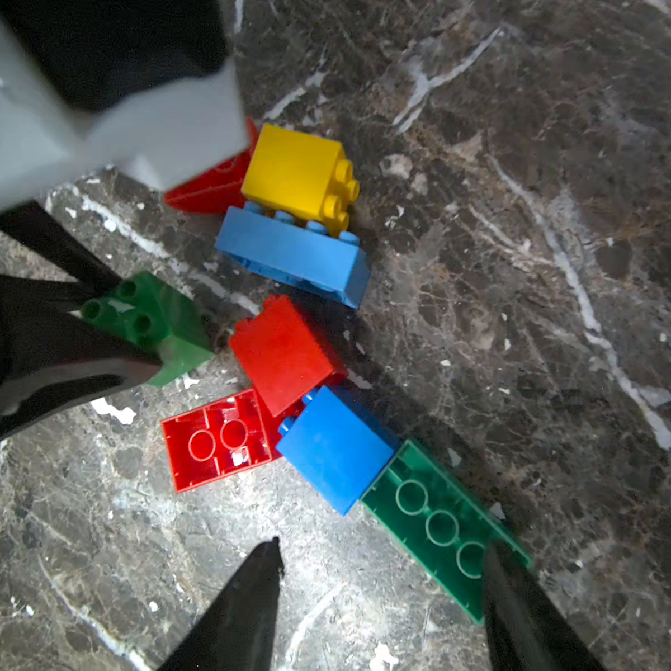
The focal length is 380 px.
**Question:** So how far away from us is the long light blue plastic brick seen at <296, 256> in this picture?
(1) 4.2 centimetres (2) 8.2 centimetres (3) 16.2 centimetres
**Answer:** 3

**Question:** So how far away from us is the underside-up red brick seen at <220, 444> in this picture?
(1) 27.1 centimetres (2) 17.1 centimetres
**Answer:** 2

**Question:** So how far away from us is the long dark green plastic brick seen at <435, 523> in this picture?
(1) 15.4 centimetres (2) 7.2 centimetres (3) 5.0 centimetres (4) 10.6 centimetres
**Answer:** 1

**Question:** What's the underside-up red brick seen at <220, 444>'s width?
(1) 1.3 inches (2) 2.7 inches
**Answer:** 1

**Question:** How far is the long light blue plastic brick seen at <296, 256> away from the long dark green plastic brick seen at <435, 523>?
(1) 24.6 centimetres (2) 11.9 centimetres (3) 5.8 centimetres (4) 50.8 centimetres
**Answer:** 2

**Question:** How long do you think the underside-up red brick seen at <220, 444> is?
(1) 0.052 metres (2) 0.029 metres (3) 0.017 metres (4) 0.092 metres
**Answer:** 1

